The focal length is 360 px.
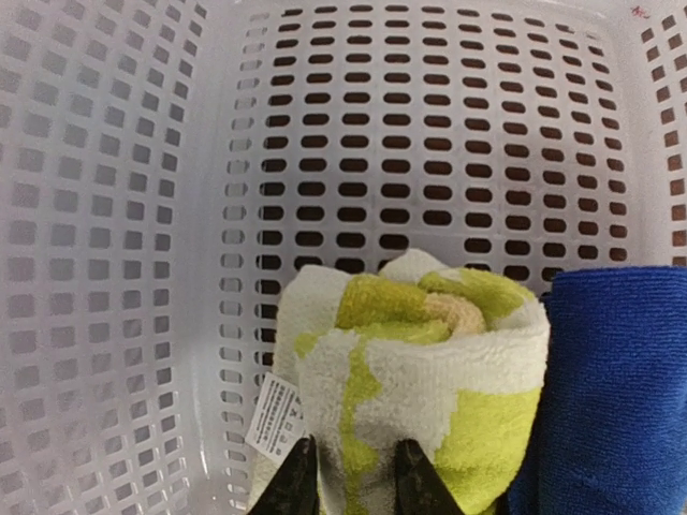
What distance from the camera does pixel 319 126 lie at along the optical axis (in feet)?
0.444

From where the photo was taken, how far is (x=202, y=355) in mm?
136

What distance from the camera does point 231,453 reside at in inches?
5.50

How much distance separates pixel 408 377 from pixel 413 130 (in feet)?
0.311

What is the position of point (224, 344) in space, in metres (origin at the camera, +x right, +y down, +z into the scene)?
(-0.052, 0.031, 0.138)

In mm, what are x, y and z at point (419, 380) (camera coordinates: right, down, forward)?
(15, 26, 79)

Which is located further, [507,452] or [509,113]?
[509,113]

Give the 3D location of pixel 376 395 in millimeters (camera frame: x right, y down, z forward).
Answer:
(6, 30, 82)

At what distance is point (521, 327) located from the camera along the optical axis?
3.36 inches

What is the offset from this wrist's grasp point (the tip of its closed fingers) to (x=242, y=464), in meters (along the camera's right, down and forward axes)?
(-0.049, 0.033, 0.045)

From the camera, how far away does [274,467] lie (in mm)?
130

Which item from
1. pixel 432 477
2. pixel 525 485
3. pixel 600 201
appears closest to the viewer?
pixel 432 477

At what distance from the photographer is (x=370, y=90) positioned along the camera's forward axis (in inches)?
5.26

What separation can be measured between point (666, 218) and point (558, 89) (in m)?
0.071

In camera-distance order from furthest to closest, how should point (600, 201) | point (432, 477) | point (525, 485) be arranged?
point (600, 201), point (525, 485), point (432, 477)

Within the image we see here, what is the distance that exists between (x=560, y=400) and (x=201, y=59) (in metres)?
0.186

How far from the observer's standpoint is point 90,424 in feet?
0.289

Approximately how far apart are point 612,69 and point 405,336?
0.159 metres

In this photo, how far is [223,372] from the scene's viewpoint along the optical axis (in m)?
0.139

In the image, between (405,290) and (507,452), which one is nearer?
(507,452)

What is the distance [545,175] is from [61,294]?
0.576 feet

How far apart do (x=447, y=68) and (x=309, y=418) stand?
0.456ft

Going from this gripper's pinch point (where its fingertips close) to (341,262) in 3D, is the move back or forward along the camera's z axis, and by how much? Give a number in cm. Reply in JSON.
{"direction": "forward", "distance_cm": 4.2}

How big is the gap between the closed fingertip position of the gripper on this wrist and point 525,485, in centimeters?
5.9

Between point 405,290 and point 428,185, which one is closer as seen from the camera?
point 405,290

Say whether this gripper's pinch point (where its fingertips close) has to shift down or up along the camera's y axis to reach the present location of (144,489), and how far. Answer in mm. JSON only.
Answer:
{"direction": "down", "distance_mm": 33}

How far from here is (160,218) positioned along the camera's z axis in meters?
0.122
